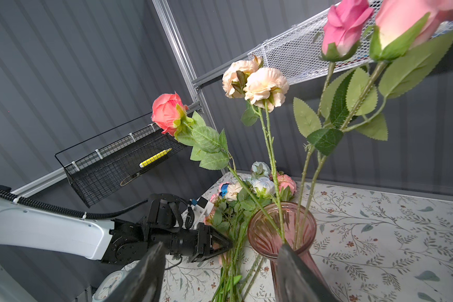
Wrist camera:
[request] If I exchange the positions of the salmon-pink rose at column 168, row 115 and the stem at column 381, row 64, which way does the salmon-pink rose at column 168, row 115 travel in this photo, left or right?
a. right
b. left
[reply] a
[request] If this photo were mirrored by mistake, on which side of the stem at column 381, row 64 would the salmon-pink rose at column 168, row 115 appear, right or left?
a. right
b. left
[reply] a
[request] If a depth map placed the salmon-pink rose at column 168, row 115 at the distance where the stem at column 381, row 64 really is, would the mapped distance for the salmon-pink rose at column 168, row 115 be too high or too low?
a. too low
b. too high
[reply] a
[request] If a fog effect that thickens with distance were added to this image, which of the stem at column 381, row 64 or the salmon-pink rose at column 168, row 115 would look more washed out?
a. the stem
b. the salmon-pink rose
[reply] b
